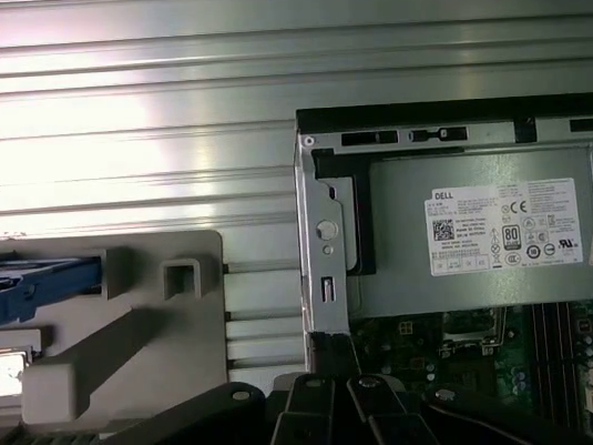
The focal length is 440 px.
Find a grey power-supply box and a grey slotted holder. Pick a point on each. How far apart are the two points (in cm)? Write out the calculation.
Grey power-supply box: pixel (480, 234), depth ~ 21.6 cm
Grey slotted holder: pixel (125, 345), depth ~ 31.2 cm
Difference in the image plane ~ 23.3 cm
Depth difference = 31.2 - 21.6 = 9.6 cm
Total distance = sqrt(difference in the image plane**2 + depth difference**2) = sqrt(23.3**2 + 9.6**2) = 25.2 cm
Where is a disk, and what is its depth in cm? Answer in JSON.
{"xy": [26, 284], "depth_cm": 23.7}
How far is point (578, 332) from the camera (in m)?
0.349
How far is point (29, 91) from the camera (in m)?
0.373
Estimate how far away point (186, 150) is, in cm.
37.3
